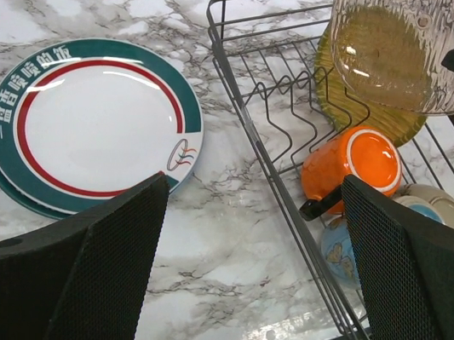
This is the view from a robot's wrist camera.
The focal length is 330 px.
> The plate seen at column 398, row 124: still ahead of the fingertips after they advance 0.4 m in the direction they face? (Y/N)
N
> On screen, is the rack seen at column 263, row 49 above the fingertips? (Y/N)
Y
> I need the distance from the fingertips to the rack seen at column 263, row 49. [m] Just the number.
0.380
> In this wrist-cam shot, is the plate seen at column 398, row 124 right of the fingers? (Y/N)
Y
